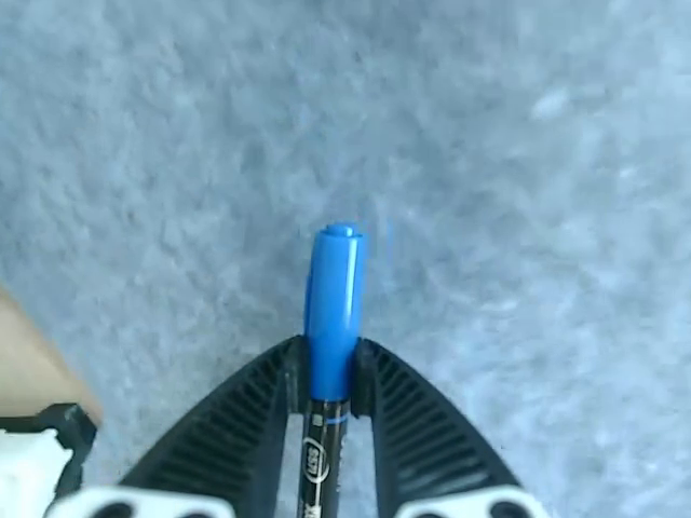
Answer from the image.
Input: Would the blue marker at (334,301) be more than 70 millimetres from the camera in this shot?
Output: Yes.
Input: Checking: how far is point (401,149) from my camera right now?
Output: 124 millimetres.
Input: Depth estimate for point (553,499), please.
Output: 143 millimetres.
